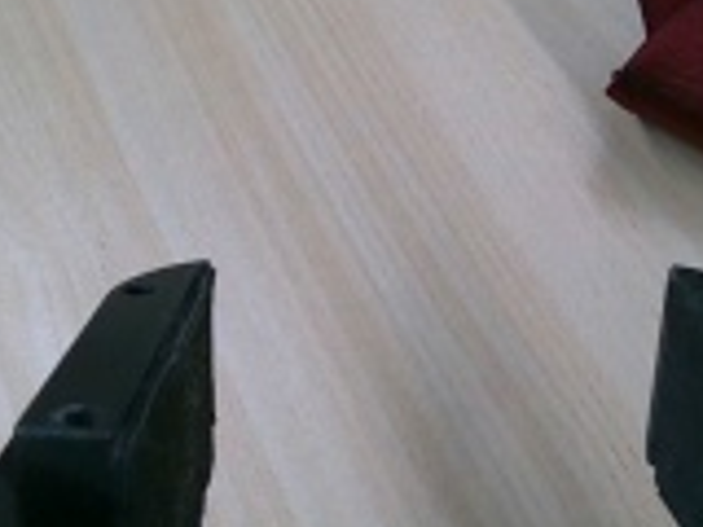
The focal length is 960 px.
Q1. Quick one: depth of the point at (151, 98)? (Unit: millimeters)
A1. Approx. 200 mm

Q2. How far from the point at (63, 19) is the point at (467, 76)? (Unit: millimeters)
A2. Approx. 92 mm

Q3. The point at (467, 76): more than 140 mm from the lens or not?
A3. Yes

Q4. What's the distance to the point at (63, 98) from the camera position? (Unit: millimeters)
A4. Approx. 204 mm

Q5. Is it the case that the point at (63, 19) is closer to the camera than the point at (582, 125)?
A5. No

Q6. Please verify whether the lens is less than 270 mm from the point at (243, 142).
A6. Yes

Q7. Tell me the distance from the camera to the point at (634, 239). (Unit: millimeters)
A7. Approx. 171 mm

